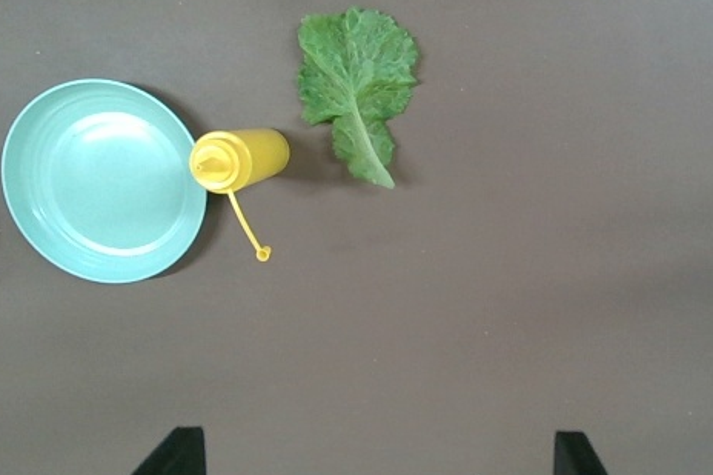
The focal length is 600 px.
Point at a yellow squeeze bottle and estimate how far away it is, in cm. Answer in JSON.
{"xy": [228, 160], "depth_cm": 44.0}
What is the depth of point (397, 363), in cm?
63.2
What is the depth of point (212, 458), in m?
0.656
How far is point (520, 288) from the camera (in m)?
0.615
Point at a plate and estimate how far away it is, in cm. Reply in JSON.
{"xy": [105, 199], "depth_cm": 59.1}
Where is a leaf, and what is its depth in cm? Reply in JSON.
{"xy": [357, 80], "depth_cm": 55.5}
